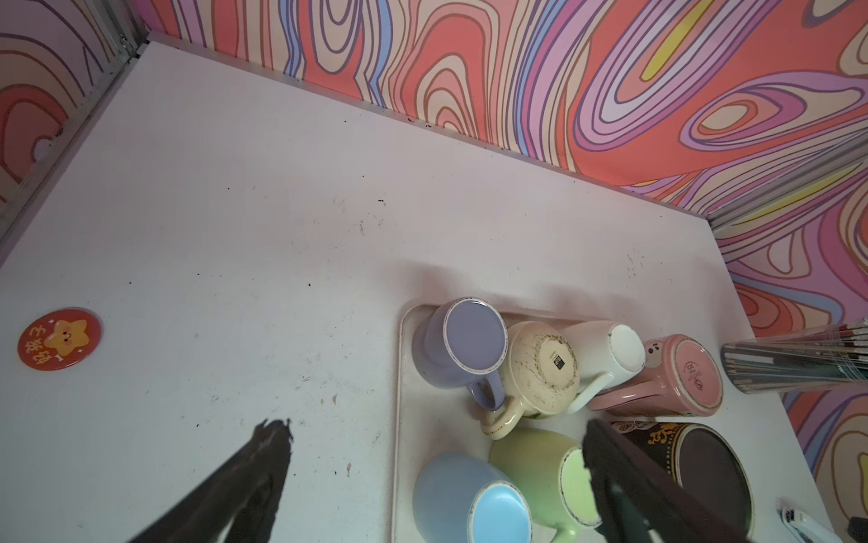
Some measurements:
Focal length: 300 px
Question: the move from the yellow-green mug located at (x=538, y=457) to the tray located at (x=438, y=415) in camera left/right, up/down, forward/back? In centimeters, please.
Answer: left by 9.7 cm, up by 1.4 cm, forward by 5.2 cm

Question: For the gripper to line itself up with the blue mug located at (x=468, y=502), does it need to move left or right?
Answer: right

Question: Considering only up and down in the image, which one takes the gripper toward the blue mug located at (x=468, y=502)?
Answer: down

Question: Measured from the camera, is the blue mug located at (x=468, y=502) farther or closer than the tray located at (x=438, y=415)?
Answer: closer

